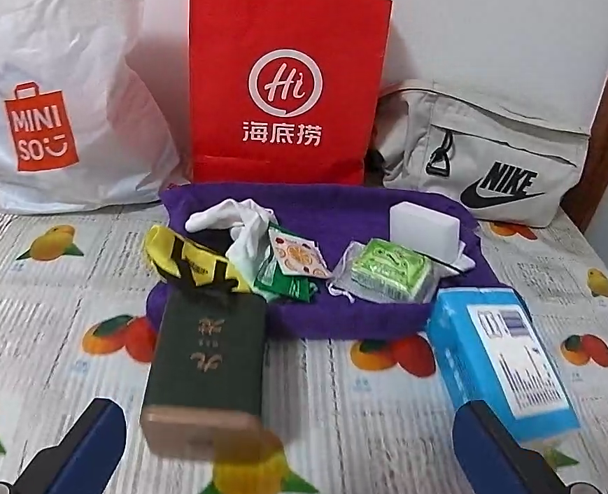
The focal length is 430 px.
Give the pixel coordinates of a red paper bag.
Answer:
(287, 87)

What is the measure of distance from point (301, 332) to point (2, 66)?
16.38 inches

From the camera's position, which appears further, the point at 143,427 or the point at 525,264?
the point at 525,264

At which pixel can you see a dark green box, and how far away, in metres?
(210, 363), 0.280 metres

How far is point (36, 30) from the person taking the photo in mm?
330

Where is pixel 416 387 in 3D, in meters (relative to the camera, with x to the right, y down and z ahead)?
(0.101, 0.123, 0.359)

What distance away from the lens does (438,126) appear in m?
0.54

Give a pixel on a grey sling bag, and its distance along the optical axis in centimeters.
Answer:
(486, 157), 54.0 centimeters

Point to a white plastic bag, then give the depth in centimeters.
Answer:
(59, 80), 36.4 centimeters

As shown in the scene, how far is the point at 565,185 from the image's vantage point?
1.895 ft

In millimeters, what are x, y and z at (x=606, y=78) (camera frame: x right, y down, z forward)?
(574, -335, 624)

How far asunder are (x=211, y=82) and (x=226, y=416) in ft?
1.25

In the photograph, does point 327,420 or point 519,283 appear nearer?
point 327,420

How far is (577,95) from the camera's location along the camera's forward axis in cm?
64.6

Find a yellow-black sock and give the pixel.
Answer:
[196,265]

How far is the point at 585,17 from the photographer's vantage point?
553mm

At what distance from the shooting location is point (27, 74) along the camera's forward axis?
35.2 centimetres

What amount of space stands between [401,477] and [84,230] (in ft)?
1.41

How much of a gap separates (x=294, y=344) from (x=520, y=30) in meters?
0.61

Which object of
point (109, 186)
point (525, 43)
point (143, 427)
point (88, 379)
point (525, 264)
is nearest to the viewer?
point (143, 427)

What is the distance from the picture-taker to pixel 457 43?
586 millimetres

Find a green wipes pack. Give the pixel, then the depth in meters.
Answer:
(392, 272), 0.421 meters

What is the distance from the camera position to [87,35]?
356mm
